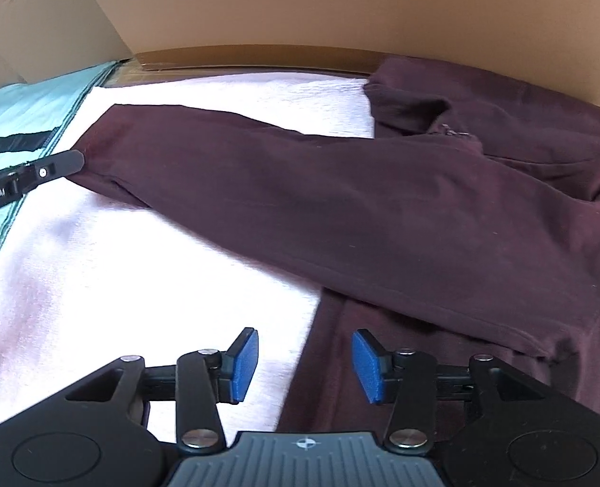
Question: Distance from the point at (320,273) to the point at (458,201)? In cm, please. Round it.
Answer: 8 cm.

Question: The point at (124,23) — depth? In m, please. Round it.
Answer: 0.24 m.

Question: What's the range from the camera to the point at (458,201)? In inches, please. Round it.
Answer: 7 in.

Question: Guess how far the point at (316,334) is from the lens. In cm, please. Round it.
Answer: 15 cm.

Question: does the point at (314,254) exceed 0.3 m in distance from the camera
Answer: No.

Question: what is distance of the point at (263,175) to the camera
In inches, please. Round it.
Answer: 8 in.

